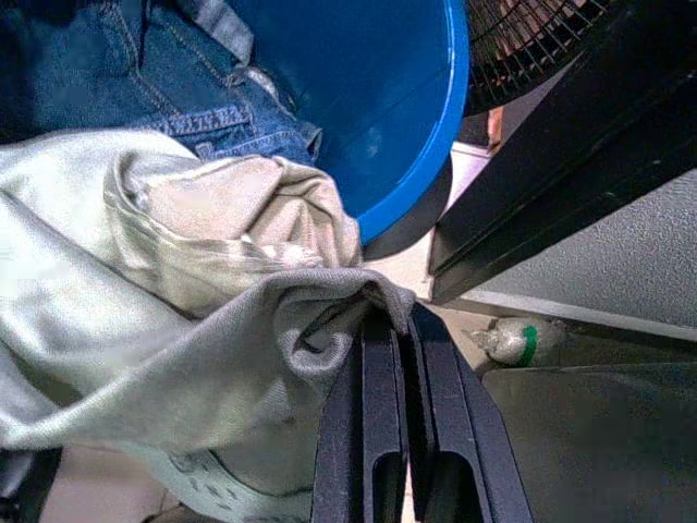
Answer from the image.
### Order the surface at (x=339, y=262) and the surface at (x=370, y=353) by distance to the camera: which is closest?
the surface at (x=370, y=353)

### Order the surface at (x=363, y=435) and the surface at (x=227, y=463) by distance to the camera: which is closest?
the surface at (x=363, y=435)

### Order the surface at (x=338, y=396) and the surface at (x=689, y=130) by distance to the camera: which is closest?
the surface at (x=338, y=396)

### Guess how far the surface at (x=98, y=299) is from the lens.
Looks like 12.2 centimeters.

